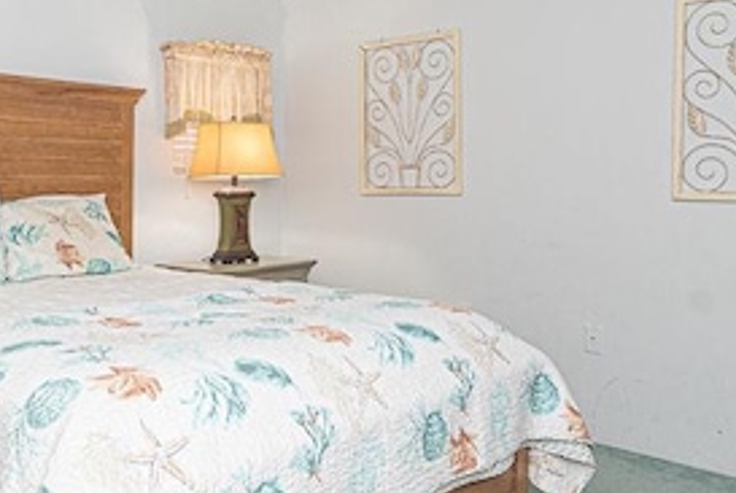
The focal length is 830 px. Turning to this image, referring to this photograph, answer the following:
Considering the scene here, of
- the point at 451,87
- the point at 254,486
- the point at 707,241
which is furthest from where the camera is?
the point at 451,87

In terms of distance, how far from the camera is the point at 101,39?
3.88 m

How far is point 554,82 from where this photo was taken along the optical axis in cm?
384

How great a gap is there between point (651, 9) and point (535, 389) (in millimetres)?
1820

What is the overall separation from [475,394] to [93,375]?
109 cm

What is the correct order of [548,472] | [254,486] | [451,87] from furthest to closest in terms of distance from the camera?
1. [451,87]
2. [548,472]
3. [254,486]

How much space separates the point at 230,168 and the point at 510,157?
4.38 ft

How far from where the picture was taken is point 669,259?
11.8 feet

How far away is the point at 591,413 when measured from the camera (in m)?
3.85

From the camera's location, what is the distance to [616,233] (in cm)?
371

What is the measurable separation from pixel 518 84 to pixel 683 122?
29.8 inches

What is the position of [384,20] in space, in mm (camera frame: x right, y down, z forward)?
(73, -1210, 4397)

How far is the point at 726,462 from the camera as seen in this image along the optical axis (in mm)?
3505

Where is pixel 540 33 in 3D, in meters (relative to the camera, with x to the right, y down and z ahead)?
(0.77, -0.98, 3.86)

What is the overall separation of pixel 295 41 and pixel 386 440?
10.8ft

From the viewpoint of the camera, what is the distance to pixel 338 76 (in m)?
4.62

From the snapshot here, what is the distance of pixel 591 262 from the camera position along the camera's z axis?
379 cm

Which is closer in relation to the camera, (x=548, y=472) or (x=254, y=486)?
(x=254, y=486)

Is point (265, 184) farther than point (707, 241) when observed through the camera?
Yes

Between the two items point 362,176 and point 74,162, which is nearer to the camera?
point 74,162

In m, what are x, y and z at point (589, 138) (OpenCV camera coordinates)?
(0.94, -0.48, 3.75)

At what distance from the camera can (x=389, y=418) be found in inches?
80.5

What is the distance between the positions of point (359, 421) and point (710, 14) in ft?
7.79
